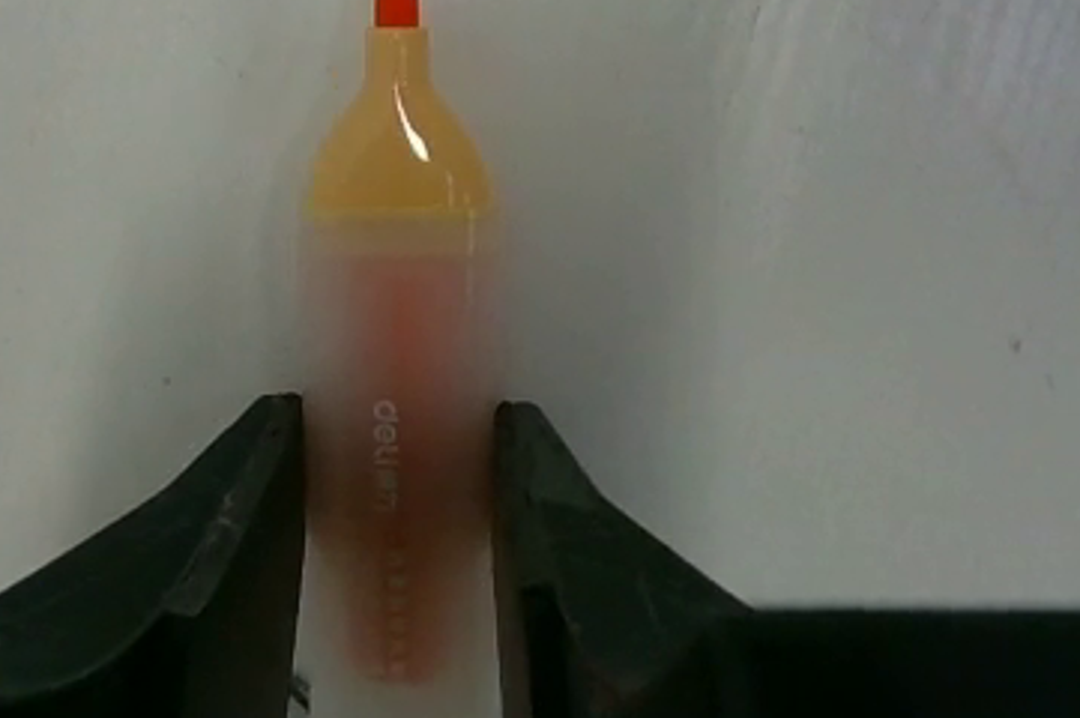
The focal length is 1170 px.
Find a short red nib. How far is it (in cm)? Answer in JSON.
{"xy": [396, 4], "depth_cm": 13.9}
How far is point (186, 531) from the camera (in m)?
0.099
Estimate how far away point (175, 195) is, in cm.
14.7
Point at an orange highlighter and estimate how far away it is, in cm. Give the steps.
Position in the image: (405, 357)
Edges: (305, 391), (496, 392)
Apparent size = √((496 - 305)² + (392 - 391)²) = 191 px
Actual size ≈ 2.4 cm
Depth = focal length · actual size / apparent size = 1170 · 2.4 / 191 = 14.7 cm
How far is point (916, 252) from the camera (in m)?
0.148
